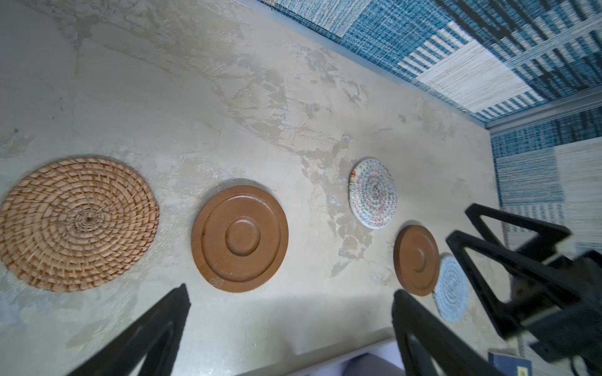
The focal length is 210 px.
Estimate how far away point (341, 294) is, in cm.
29.2
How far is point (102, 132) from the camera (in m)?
0.20
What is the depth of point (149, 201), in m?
0.21
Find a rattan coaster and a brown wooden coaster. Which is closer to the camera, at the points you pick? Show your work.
Rattan coaster: pixel (80, 212), depth ≈ 18.4 cm
Brown wooden coaster: pixel (241, 226), depth ≈ 24.0 cm
Depths: 18.4 < 24.0
Closer: rattan coaster
